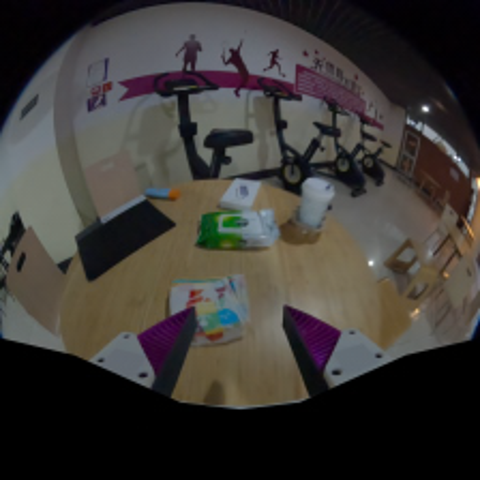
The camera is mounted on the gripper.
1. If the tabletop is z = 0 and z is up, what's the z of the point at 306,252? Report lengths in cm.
0.0
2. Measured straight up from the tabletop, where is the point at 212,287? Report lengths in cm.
4.9
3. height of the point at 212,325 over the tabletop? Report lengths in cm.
5.0
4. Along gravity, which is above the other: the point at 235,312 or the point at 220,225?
point at 235,312
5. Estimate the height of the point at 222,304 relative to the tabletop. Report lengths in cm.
5.5
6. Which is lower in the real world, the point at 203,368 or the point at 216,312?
point at 203,368
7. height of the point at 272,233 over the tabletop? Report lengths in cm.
4.1
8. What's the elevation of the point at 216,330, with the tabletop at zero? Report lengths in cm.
4.4
